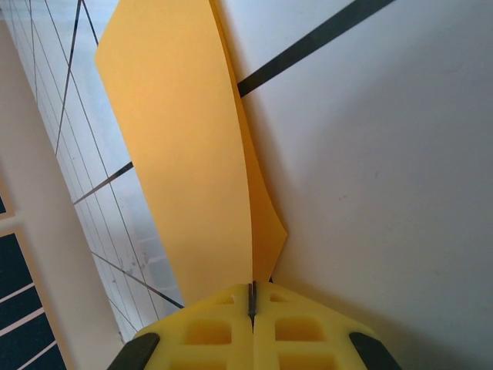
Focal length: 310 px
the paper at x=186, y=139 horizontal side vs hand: left
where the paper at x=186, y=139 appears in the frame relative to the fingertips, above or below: above
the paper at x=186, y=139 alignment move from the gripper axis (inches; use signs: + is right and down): -1.0, -1.4
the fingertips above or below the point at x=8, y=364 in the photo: above
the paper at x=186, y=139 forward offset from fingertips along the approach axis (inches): 1.8
